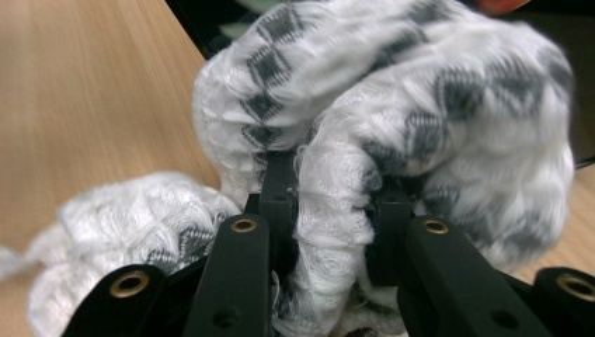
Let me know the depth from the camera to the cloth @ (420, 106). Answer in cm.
7.2

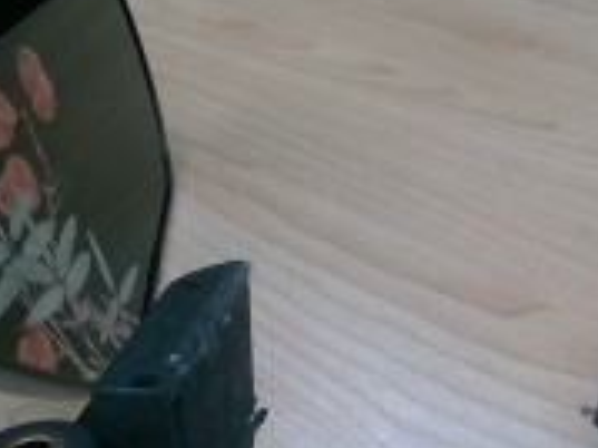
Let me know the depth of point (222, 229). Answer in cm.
27.3

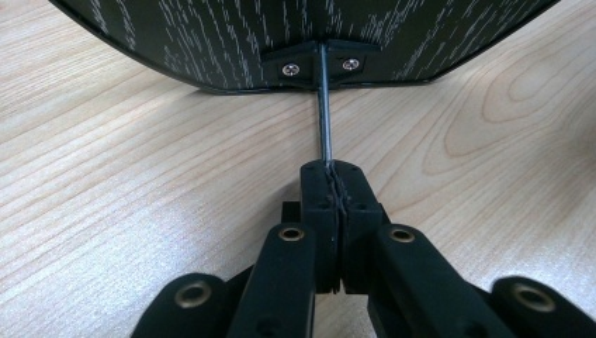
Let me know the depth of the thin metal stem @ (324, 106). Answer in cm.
10.4

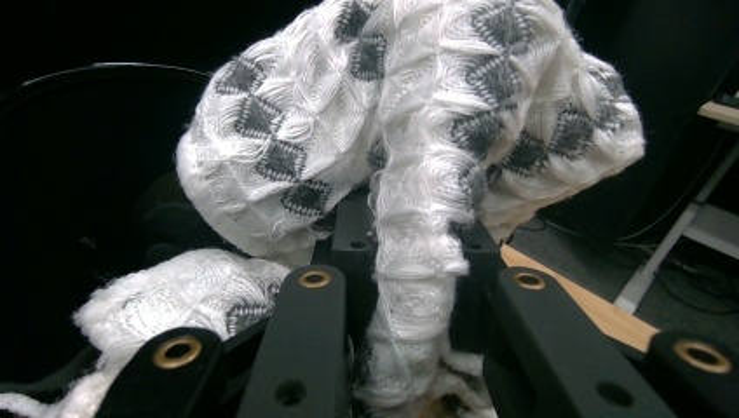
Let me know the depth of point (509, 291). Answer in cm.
7.0

